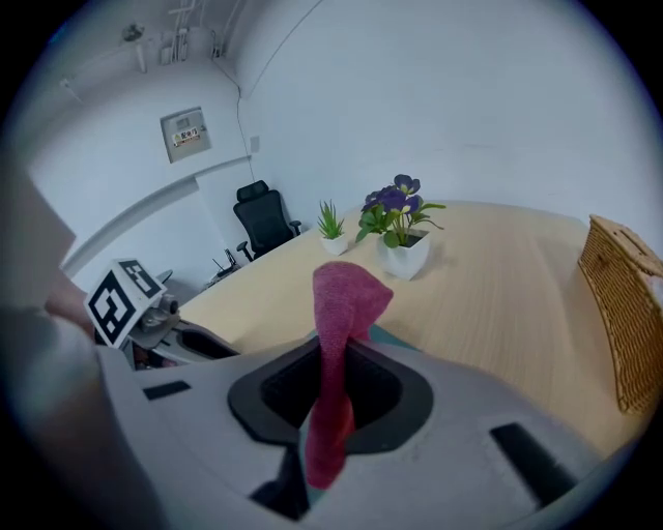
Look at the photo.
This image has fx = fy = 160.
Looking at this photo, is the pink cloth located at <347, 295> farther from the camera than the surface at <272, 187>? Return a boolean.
False
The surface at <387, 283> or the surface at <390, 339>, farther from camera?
I'd go with the surface at <387, 283>.
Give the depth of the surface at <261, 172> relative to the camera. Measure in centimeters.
About 167.6 cm from the camera.
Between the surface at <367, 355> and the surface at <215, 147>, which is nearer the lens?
the surface at <367, 355>
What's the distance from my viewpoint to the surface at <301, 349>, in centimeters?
The depth is 8.5 cm.
